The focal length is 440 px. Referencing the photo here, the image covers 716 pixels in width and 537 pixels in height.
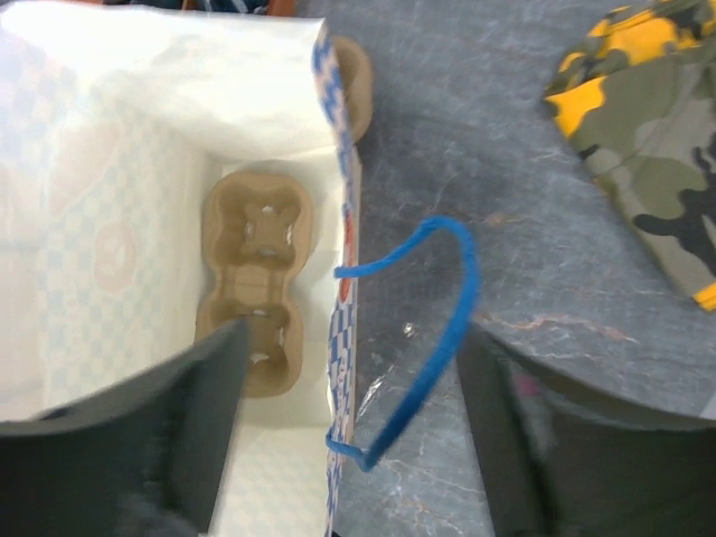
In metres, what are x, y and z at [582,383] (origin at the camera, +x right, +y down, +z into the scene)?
(0.047, 0.023, 0.089)

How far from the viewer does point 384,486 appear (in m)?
0.46

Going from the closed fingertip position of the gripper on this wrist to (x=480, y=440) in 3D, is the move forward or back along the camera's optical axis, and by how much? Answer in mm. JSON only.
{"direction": "back", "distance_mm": 29}

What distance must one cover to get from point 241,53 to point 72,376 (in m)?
0.22

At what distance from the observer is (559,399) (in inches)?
3.13

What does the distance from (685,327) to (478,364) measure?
0.43 meters

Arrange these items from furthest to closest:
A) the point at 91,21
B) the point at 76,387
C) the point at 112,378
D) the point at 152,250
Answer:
the point at 152,250, the point at 112,378, the point at 76,387, the point at 91,21

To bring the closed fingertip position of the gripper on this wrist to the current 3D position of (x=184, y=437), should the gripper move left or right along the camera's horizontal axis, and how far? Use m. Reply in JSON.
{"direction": "left", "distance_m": 0.035}

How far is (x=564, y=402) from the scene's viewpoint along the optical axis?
0.08 metres

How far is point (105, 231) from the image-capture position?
29.8 centimetres

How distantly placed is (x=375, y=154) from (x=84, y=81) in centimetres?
27.2

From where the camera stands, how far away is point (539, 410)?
0.267ft

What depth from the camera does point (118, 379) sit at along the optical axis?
0.32 meters

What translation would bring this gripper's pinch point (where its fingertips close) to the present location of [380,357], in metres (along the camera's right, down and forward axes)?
(0.028, 0.071, 0.308)

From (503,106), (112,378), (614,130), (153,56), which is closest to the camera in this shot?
(153,56)

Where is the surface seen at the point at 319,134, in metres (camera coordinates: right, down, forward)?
(-0.028, -0.104, 0.339)

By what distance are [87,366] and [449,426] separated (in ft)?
1.10

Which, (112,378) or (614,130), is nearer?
(112,378)

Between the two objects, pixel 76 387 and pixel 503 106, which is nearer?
pixel 76 387

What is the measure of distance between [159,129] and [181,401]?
11.78 inches

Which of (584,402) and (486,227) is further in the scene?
(486,227)

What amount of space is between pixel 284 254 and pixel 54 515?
1.289 ft

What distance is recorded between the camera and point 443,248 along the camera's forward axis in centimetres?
45.1

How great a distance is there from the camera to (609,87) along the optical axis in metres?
0.40

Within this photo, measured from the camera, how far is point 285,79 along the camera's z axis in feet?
0.77

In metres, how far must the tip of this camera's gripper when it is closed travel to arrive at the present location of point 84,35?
0.19

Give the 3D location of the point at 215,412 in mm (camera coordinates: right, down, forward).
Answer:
(-37, 37, 114)
